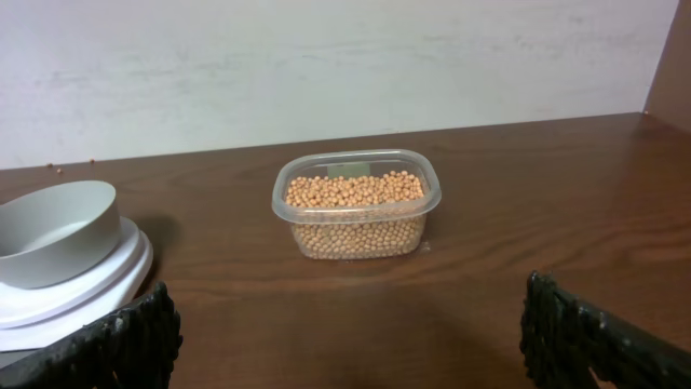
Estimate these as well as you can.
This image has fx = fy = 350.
(1) How far are the tips of the gripper jaws from the white scale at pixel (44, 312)? Roughly is fine.
Solution: 31 cm.
(2) If the hand keeps moving straight where it points, how far until the fingertips are level with the bowl at pixel (58, 222)? Roughly is fine.
Solution: 24 cm.
(3) Which way must you shift to be aligned with the bowl at pixel (58, 222): left or right?
Solution: Left.
